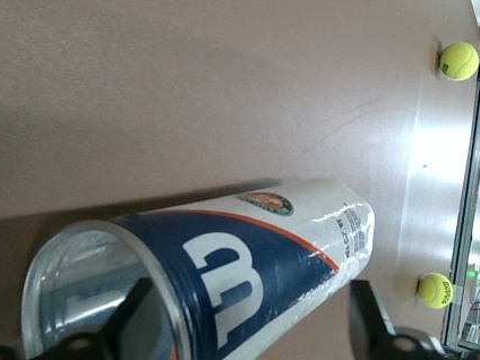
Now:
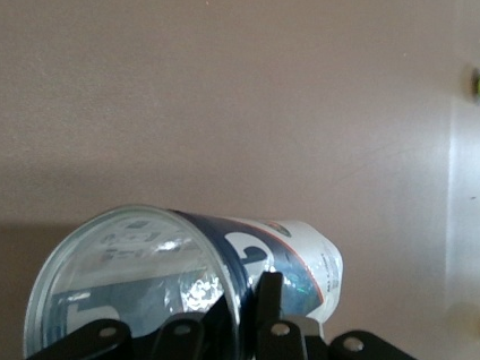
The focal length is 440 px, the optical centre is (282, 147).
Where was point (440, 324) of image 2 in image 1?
[391, 280]
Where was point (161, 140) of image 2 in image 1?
[213, 48]
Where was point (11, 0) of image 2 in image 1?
out of view
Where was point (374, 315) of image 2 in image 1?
hidden
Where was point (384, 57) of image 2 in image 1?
[384, 11]
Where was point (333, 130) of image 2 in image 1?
[342, 75]
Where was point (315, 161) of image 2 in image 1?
[326, 103]
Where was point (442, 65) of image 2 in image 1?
[420, 32]
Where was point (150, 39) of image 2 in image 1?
out of view
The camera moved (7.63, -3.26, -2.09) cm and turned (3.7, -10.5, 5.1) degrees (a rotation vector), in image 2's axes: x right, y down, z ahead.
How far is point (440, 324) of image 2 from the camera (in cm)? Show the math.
Match in image 1: (391, 280)
Lens distortion: small
Without the rotation = (391, 280) rotated by (-3.7, 10.5, -5.1) degrees = (499, 307)
Parallax in x = 499 - 440 = 59 px
Pixels from centre = 499 - 282 = 217 px
Depth = (focal length · move right - pixels from centre · move ahead) / parallax = (440 · 7.63 - 217 · (-2.09)) / 59 = (3357.2 - (-453.53)) / 59 = 3810.73 / 59 = 64.6 cm
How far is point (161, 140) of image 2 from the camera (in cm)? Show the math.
Match in image 1: (213, 48)
Lens distortion: small
Without the rotation = (213, 48) rotated by (-3.7, 10.5, -5.1) degrees = (287, 81)
Parallax in x = 287 - 161 = 126 px
Pixels from centre = 287 - 282 = 5 px
Depth = (focal length · move right - pixels from centre · move ahead) / parallax = (440 · 7.63 - 5 · (-2.09)) / 126 = (3357.2 - (-10.45)) / 126 = 3367.65 / 126 = 26.7 cm
